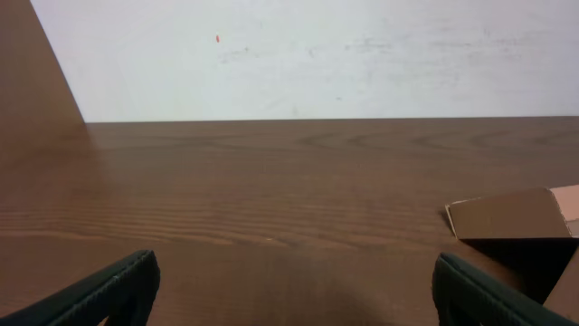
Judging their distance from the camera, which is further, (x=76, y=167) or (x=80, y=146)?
(x=80, y=146)

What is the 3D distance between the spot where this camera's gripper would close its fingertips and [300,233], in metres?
0.25

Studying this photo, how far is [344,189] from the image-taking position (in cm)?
40.4

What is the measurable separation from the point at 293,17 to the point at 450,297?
51.8 centimetres

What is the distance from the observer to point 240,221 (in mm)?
361

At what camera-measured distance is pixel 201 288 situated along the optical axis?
284mm

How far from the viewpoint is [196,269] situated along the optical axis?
303mm

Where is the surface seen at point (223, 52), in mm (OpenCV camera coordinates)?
(-128, -209, 554)

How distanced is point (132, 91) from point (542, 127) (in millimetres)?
799

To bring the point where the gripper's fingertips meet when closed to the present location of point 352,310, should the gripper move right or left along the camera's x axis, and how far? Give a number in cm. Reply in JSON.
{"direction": "right", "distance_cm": 5.4}

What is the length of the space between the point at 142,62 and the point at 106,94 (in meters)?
0.12

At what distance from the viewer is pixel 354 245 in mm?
319

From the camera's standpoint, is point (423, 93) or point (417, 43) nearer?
point (417, 43)

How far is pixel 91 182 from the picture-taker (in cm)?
45.5

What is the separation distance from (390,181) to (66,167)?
1.746 feet

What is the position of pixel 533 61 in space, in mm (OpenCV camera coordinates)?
(421, -178, 505)

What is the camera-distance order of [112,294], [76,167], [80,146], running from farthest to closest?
[80,146], [76,167], [112,294]

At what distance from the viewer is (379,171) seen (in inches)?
17.15

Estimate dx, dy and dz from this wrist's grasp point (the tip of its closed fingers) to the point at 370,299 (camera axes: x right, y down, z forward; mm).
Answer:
(73, 89, 170)

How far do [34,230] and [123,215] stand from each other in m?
0.11

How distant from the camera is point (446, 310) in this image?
85 mm

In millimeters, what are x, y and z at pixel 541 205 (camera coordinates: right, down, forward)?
(190, 31, 220)

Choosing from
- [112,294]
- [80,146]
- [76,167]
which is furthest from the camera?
[80,146]

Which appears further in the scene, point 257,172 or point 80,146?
point 80,146

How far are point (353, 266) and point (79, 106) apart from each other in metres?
0.68

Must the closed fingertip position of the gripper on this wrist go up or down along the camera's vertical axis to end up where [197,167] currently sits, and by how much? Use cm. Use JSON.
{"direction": "up", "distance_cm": 2.7}

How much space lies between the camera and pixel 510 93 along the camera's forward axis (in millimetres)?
537
